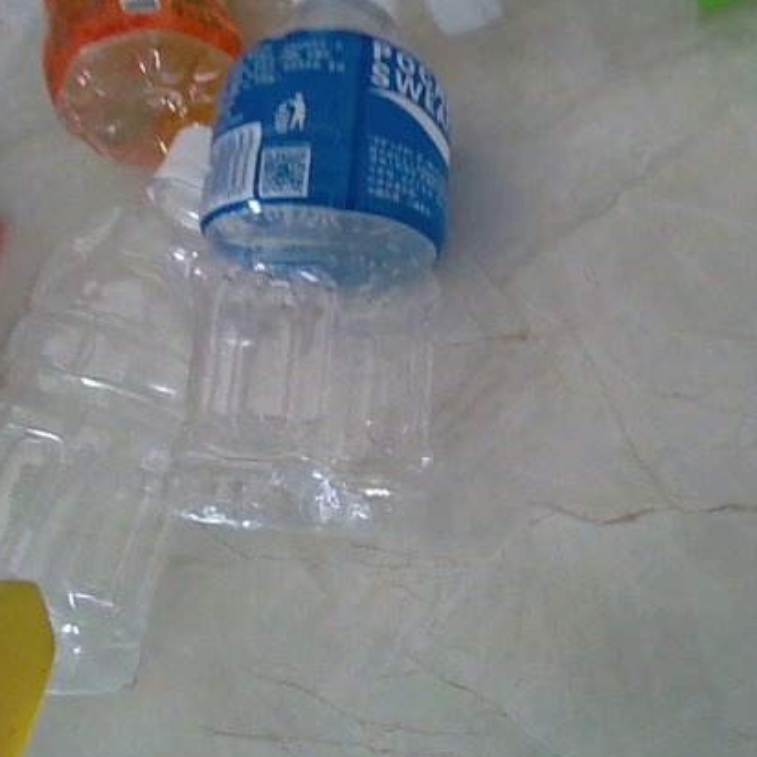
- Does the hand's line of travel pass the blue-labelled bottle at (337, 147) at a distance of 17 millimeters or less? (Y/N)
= N
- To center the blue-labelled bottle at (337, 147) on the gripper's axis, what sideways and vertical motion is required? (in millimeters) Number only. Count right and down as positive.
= [-15, -40]
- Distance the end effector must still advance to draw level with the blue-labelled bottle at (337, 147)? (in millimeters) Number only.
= 99
